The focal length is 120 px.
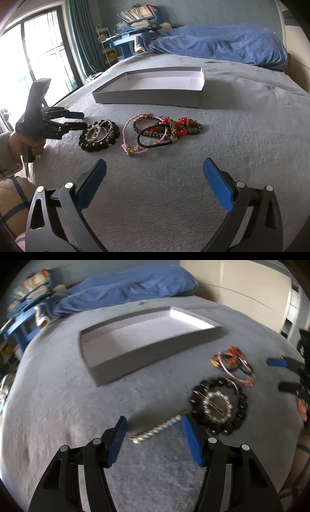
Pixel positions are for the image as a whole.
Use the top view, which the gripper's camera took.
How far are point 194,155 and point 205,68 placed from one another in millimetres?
456

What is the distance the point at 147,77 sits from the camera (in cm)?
41.1

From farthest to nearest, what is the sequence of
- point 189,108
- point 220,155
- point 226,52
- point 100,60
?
1. point 100,60
2. point 226,52
3. point 189,108
4. point 220,155

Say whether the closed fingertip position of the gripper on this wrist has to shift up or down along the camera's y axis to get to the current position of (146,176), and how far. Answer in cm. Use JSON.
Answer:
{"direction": "down", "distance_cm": 2.1}

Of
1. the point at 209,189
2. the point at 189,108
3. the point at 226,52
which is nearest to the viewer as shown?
the point at 209,189

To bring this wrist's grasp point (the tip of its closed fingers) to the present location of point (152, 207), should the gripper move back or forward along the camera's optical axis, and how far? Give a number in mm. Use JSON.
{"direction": "back", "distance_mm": 29}

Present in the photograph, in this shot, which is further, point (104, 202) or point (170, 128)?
point (170, 128)

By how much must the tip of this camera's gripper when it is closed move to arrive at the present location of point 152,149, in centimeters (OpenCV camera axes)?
(-0.3, -0.7, 3.3)

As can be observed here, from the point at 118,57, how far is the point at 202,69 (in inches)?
82.37

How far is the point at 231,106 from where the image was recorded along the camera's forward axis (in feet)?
0.675

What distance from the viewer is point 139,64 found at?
0.681 metres

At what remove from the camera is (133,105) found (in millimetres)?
270

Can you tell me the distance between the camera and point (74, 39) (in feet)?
4.078

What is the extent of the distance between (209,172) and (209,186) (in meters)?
0.029

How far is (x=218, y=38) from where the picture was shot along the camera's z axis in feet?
2.145

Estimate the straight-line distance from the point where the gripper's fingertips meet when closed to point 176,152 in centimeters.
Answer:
3.6

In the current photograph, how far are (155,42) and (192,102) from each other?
1.022m

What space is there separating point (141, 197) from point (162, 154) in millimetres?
63

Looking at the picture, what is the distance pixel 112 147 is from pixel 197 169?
0.420ft

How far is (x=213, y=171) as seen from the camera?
0.280 ft

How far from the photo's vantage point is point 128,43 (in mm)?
1752

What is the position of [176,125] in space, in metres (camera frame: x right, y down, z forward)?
(0.034, -0.003, 0.175)

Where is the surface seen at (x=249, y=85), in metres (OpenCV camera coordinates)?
(0.313, -0.138, 0.278)

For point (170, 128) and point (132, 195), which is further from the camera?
point (170, 128)

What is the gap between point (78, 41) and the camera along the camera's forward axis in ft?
4.246

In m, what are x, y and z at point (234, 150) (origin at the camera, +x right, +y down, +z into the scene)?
(0.110, 0.032, 0.131)

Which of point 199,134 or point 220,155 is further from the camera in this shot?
point 199,134
